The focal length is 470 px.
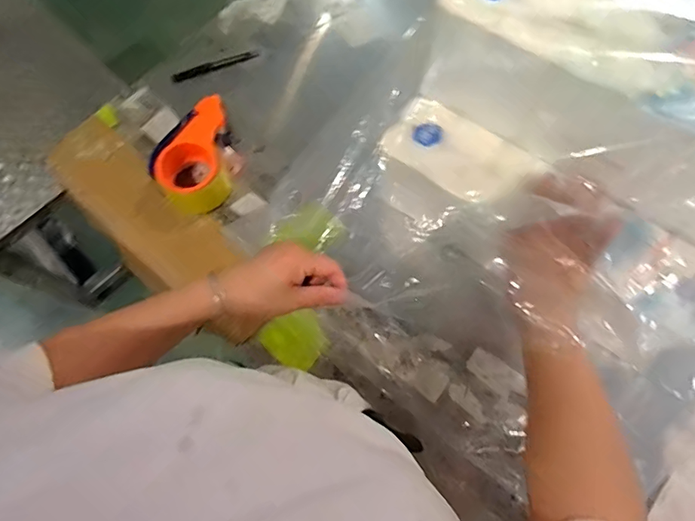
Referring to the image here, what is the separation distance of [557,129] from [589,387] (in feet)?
0.840

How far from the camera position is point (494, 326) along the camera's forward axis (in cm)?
57.9

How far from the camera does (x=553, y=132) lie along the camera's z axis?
473 millimetres

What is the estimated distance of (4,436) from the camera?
0.222 m

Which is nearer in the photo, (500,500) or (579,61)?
(579,61)

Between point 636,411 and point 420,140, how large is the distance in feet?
1.125

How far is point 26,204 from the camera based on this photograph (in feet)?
3.348

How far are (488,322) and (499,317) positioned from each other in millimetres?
14

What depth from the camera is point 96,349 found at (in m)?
0.385

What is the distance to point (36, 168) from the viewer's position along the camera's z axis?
3.547ft

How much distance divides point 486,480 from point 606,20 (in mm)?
482

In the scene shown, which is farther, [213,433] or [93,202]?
[93,202]

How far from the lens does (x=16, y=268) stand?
3.872 ft

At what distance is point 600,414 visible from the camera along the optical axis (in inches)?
13.62

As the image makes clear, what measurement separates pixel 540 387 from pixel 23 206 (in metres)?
1.104

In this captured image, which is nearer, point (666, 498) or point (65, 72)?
point (666, 498)

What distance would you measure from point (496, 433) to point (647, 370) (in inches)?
7.15

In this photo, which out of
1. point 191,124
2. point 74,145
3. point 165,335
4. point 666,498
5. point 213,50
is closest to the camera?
point 165,335

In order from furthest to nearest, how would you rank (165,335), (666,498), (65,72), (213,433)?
(65,72), (666,498), (165,335), (213,433)

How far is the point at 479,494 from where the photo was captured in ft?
1.729

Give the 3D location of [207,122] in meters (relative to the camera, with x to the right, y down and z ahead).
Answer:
(-0.197, -0.195, 0.651)

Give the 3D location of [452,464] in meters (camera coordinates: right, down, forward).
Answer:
(0.120, 0.232, 0.535)

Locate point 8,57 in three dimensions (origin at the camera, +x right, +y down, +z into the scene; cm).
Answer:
(-87.4, -52.4, 119.0)
